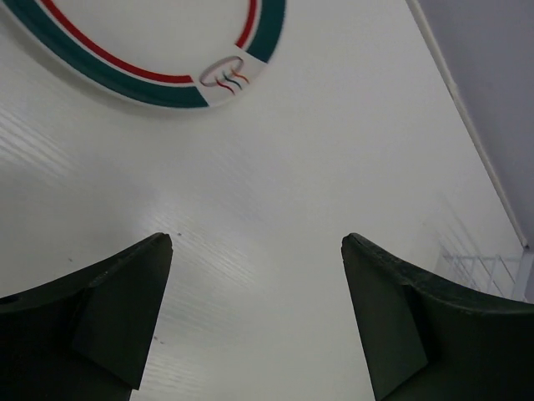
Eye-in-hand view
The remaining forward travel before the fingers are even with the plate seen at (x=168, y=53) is 5.3 inches.
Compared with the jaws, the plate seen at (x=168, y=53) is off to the left.
